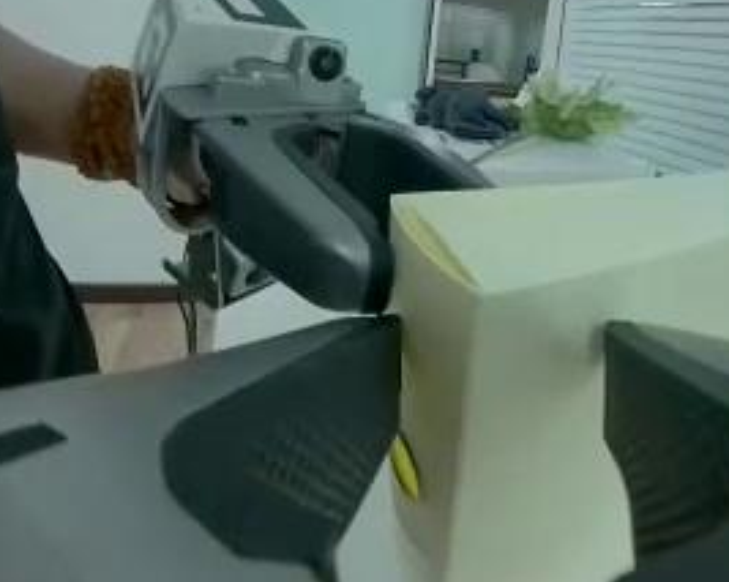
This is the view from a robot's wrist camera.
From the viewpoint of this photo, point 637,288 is 9 cm away.
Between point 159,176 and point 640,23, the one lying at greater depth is point 640,23.
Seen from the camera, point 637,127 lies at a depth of 53 cm.
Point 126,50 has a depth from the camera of 134 cm.
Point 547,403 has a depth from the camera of 10 cm.
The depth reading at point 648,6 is 44 cm.
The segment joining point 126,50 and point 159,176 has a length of 161 cm.
